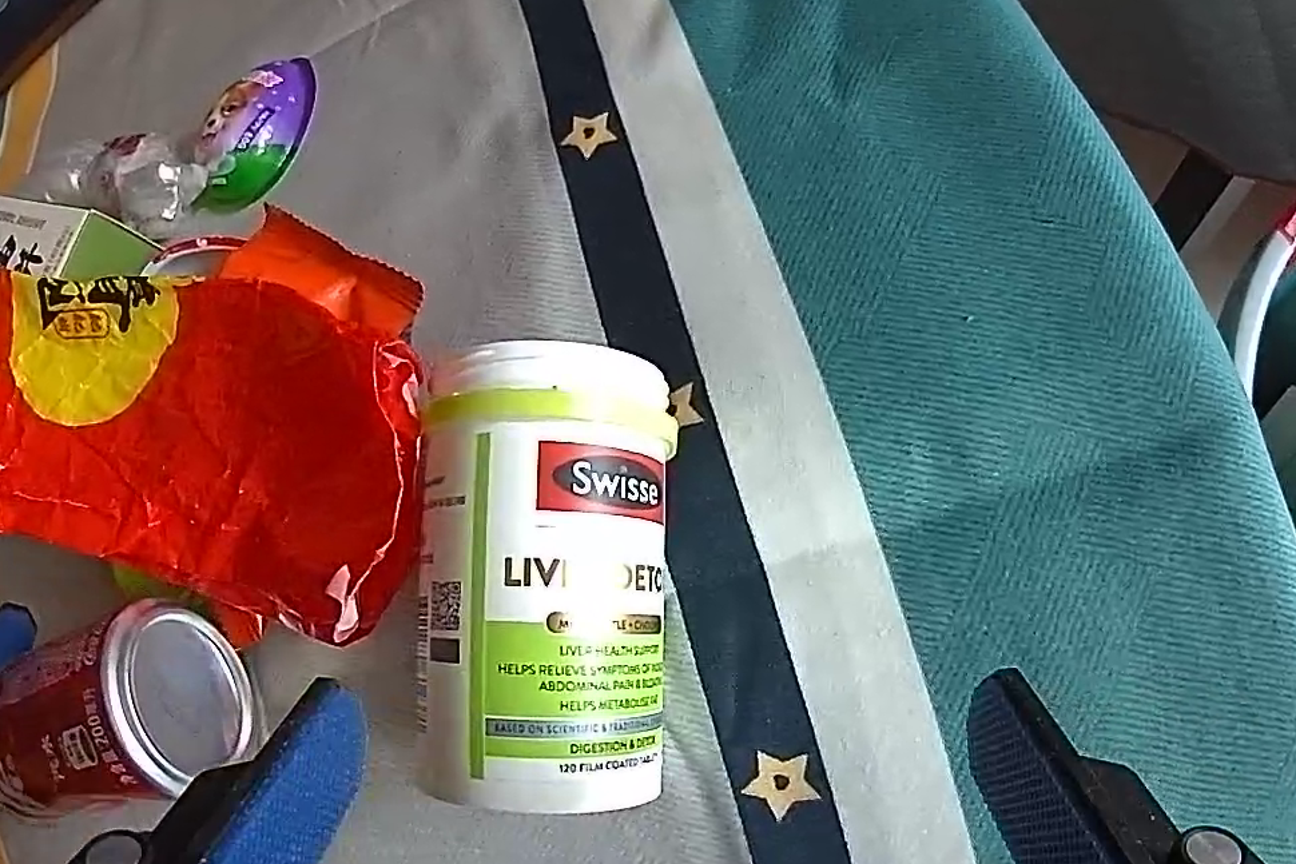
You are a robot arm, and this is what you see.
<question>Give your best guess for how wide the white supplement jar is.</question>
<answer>The white supplement jar is roughly 4.7 cm across.</answer>
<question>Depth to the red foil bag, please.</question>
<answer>From the viewpoint of this photo, the red foil bag is 17.6 cm away.</answer>
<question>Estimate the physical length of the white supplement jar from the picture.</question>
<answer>The longest visible dimension of the white supplement jar is 8.7 cm.</answer>
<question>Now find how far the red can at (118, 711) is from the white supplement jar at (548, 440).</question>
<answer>Going straight from the white supplement jar at (548, 440) to the red can at (118, 711) covers 13.0 cm.</answer>
